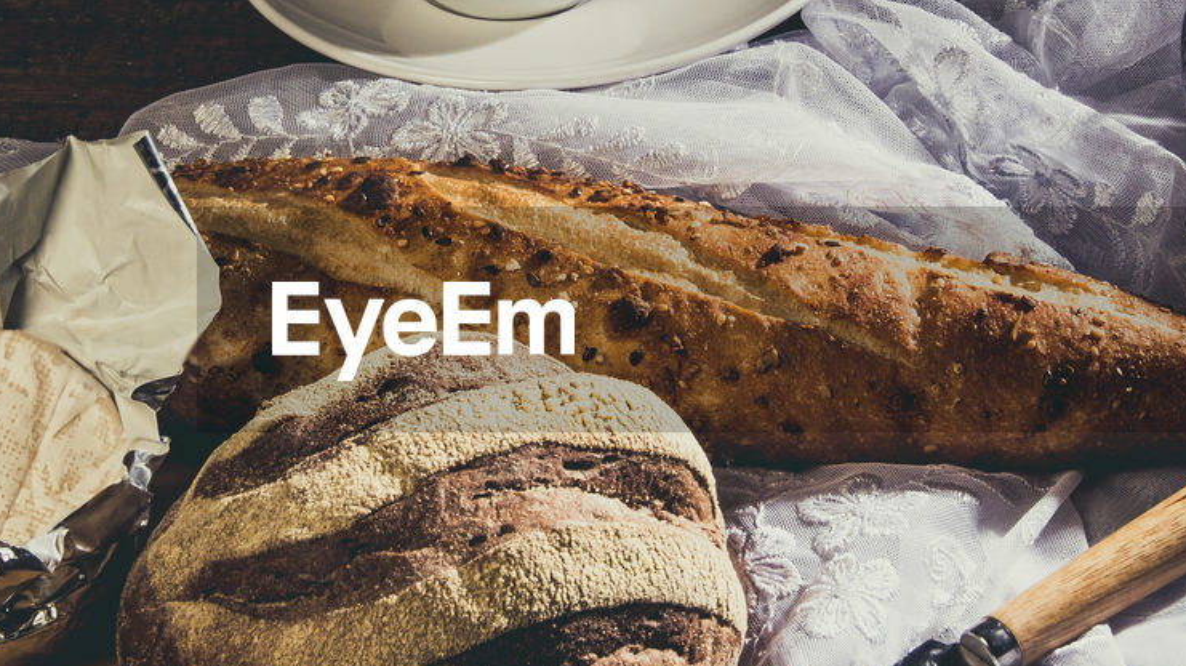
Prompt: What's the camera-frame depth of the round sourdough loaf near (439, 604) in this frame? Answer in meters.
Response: 0.481 m

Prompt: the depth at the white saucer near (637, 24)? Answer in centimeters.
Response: 67.8 cm

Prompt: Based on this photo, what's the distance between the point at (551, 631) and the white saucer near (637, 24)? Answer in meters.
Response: 0.250 m

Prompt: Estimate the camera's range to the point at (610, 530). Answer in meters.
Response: 0.495 m

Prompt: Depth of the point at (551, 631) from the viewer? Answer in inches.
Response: 19.0 in

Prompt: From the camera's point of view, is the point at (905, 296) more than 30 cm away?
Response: yes

